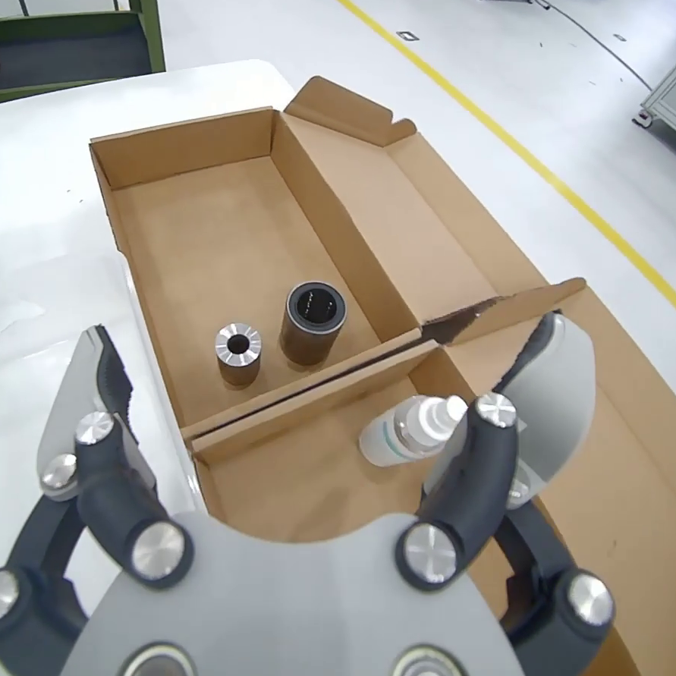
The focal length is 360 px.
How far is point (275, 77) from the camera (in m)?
0.57
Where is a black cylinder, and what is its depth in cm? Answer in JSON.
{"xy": [313, 325], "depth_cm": 28.7}
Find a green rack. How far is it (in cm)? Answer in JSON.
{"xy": [4, 45], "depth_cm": 83.9}
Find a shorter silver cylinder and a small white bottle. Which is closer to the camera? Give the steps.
Shorter silver cylinder: at (240, 356), depth ≈ 29.1 cm
Small white bottle: at (406, 435), depth ≈ 23.3 cm
Depths: 23.3 < 29.1
Answer: small white bottle
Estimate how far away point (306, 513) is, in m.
0.28
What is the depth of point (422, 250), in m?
0.40
